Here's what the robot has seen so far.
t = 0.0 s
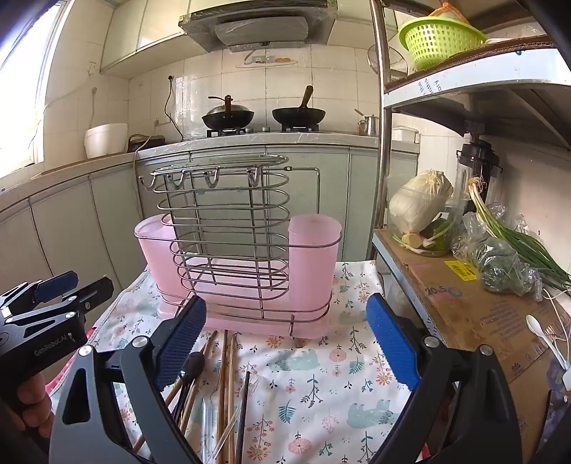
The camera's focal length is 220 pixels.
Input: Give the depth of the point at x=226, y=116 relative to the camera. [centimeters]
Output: 106.3
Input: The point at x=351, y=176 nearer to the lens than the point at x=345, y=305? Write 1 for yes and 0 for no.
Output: 0
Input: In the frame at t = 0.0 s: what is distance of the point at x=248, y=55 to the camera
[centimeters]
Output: 120.5
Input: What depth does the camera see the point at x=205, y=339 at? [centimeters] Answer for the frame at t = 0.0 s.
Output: 28.5
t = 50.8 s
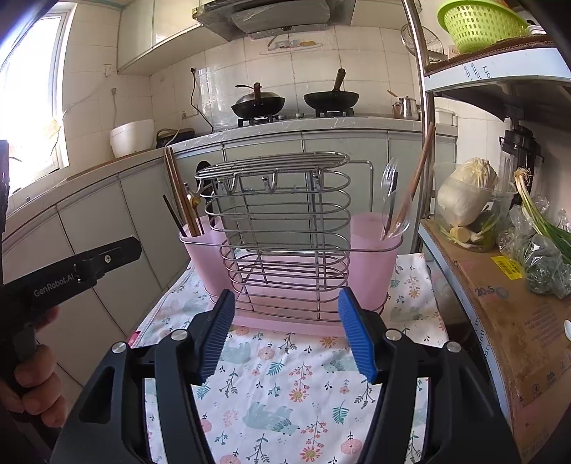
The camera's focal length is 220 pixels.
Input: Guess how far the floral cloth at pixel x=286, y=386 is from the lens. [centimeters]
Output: 23.1
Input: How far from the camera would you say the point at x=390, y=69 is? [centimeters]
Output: 106.9
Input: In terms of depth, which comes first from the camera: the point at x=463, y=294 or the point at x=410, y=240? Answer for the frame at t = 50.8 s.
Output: point at x=463, y=294
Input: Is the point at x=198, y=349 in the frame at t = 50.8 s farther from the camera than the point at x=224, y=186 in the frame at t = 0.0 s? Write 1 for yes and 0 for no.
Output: 0
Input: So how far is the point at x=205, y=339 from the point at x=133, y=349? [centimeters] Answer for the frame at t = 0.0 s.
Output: 25.7
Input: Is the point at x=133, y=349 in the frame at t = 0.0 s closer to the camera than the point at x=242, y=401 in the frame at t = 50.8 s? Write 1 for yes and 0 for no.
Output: 1
